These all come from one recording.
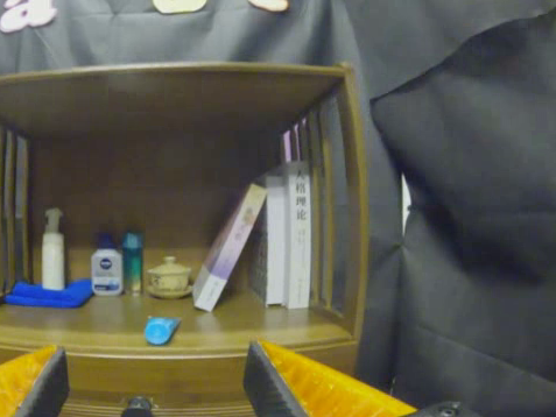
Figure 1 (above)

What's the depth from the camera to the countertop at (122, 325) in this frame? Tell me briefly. 479 millimeters from the camera.
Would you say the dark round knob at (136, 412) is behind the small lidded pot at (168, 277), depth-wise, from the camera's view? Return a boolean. False
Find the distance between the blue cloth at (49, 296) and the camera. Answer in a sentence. Its depth is about 531 millimeters.
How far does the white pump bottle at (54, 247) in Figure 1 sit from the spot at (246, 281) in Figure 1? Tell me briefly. Estimated: 394 millimeters.
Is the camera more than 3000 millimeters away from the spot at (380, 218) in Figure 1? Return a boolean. False
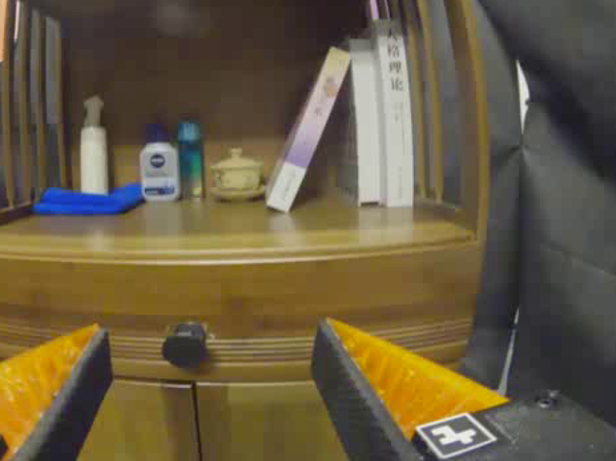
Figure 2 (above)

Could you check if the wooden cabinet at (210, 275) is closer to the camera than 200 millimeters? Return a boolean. False
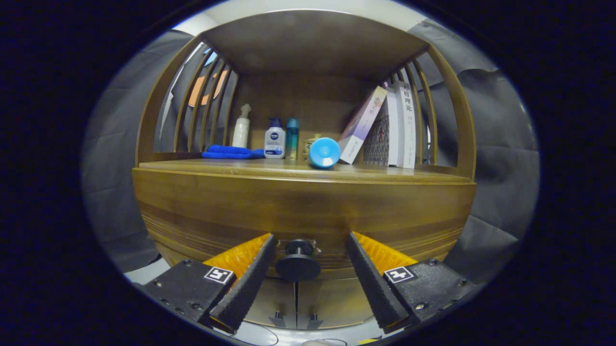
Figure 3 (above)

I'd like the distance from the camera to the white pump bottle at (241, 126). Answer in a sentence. The white pump bottle at (241, 126) sits about 410 millimeters away.
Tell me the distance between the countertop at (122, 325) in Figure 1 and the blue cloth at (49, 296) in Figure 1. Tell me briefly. Looks like 172 millimeters.
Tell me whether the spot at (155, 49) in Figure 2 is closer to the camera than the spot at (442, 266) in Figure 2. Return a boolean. False
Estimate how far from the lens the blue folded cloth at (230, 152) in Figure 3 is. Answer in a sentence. It's roughly 327 millimeters from the lens.
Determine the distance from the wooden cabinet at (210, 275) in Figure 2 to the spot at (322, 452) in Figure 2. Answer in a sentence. They're about 268 millimeters apart.
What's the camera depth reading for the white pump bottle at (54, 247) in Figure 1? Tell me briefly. Depth: 622 millimeters.
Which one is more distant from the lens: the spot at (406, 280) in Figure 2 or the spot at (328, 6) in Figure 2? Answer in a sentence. I think the spot at (328, 6) in Figure 2.
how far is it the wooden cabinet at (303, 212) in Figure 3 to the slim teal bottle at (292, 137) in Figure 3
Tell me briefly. approx 356 millimeters
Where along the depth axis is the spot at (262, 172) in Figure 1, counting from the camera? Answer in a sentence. The depth is 784 millimeters.
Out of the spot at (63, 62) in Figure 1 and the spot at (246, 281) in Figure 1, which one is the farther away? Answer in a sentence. The spot at (63, 62) in Figure 1 sits farther back.
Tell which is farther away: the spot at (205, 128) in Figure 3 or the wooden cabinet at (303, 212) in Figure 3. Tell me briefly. Farther: the spot at (205, 128) in Figure 3
